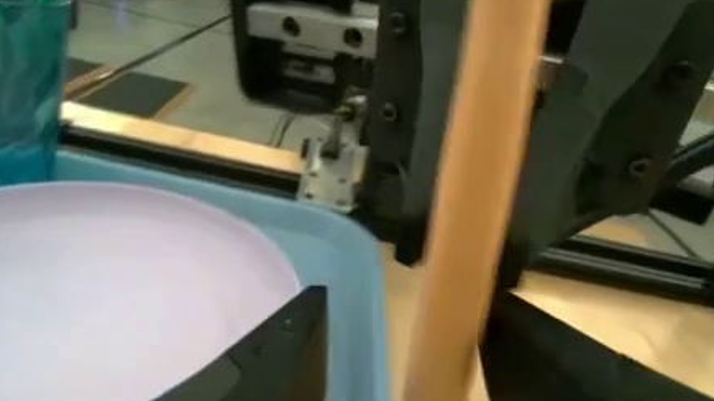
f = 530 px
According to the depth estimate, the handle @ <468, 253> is 8 centimetres from the camera.
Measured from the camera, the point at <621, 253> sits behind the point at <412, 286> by 10 centimetres.
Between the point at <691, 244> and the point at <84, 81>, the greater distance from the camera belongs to the point at <84, 81>.
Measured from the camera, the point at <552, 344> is 8 centimetres away.
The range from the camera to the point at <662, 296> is 53 centimetres.
